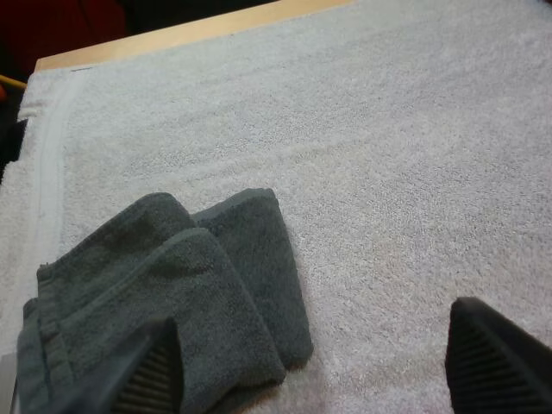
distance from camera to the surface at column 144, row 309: 28cm
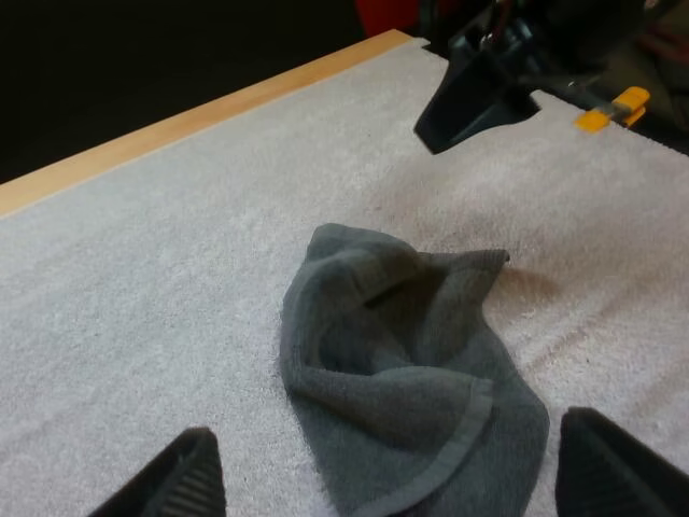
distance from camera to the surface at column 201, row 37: 62cm
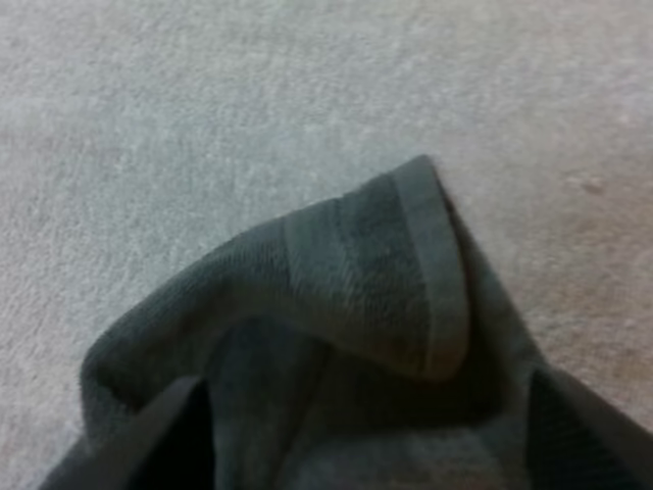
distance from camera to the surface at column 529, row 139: 26cm
